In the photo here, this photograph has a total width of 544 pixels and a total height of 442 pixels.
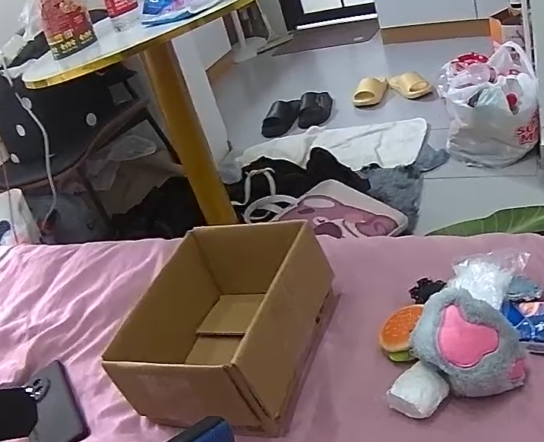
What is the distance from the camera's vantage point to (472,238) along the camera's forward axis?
1.935 feet

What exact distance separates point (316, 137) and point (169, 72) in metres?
0.858

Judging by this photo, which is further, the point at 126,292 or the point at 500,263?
the point at 126,292

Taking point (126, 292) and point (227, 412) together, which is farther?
point (126, 292)

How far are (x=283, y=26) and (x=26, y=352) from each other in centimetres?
290.3

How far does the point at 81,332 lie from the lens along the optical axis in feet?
2.321

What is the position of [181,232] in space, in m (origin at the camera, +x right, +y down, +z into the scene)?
(-0.238, 0.025, 1.479)

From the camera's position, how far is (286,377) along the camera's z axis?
47.4 centimetres

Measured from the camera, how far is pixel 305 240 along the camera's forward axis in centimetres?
54.1

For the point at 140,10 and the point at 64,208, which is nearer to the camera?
the point at 140,10

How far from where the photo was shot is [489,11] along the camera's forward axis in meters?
2.327

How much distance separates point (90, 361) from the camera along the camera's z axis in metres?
0.654

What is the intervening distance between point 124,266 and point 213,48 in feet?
7.864

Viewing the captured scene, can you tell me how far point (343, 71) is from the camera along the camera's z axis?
8.227 ft

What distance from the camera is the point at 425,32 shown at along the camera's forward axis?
251.9cm

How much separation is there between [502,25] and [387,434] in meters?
1.684

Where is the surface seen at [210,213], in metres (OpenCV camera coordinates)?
(-0.149, -0.021, 1.354)

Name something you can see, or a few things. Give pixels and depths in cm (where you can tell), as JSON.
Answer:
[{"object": "white roll", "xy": [419, 393], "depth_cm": 42.0}, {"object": "blue packet", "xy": [535, 320], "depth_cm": 44.5}, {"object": "burger toy", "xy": [402, 332]}]
